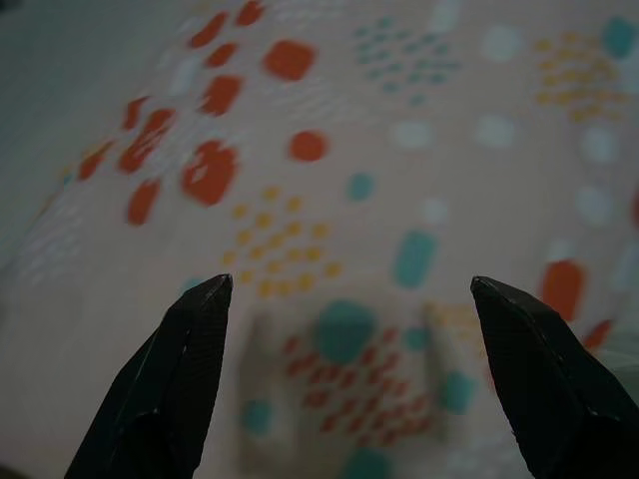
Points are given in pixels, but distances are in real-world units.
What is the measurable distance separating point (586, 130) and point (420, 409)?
166 mm

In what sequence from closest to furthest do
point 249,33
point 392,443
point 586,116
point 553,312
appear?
point 553,312 → point 392,443 → point 586,116 → point 249,33

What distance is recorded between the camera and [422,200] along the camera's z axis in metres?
0.20

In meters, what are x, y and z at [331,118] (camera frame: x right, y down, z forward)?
(0.006, -0.063, 0.217)

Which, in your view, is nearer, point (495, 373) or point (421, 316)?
point (495, 373)

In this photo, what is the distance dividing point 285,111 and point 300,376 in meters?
0.14

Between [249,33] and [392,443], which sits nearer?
[392,443]

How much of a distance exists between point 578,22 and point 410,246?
168 mm

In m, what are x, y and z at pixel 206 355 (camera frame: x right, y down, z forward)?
(-0.025, 0.026, 0.087)

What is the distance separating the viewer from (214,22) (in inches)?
11.25

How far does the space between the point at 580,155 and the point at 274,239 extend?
0.535 ft

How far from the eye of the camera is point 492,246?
194 millimetres

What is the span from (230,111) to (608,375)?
0.21 m

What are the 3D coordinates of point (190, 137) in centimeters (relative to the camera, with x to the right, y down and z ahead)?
(-7.5, -5.7, 23.2)

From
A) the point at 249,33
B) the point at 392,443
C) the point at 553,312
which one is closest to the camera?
the point at 553,312

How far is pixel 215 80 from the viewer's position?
24.6 centimetres

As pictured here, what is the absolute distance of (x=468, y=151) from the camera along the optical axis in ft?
0.68

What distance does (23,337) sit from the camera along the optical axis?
235 mm

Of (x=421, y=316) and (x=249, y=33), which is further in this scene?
(x=249, y=33)

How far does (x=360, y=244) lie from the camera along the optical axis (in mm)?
197

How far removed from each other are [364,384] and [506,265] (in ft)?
0.29

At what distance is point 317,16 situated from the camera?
25.0 cm

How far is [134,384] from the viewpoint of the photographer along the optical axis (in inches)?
2.71
